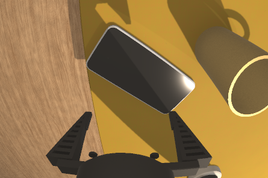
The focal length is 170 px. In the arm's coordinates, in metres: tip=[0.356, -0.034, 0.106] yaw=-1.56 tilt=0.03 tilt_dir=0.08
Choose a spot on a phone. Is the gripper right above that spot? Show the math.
Phone: at (139, 70)
Spot straight below the gripper: (133, 67)
Gap right in the picture ≈ 0.008 m
Gap up in the picture ≈ -0.004 m
Picture right, in the arm's axes = (cos(yaw), sin(yaw)) = (cos(-1.56), sin(-1.56)) = (0.011, -1.000)
Picture up, in the arm's axes = (-sin(yaw), cos(yaw)) = (1.000, 0.011)
Move = gap right × picture right + gap up × picture up = 0.008 × (0.011, -1.000) + (-0.004) × (1.000, 0.011) = (-0.004, -0.008) m
Target = tip + move = (0.356, -0.034) + (-0.004, -0.008) = (0.352, -0.042) m
Distance to move = √((-0.004)² + (-0.008)²) = 0.009 m
Lined up (within 0.02 m)? 0.009 < 0.02, so yes
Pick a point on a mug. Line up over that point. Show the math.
Mug: at (229, 63)
Spot straight below the gripper: (133, 67)
Gap right in the picture ≈ 0.088 m
Gap up in the picture ≈ 0.043 m
Picture right, in the arm's axes = (cos(yaw), sin(yaw)) = (cos(-1.56), sin(-1.56)) = (0.011, -1.000)
Picture up, in the arm's axes = (-sin(yaw), cos(yaw)) = (1.000, 0.011)
Move = gap right × picture right + gap up × picture up = 0.088 × (0.011, -1.000) + 0.043 × (1.000, 0.011) = (0.044, -0.088) m
Target = tip + move = (0.356, -0.034) + (0.044, -0.088) = (0.400, -0.122) m
Distance to move = √(0.044² + (-0.088)²) = 0.098 m
Lined up before moving (within 0.02 m)? 0.098 ≥ 0.02, so no
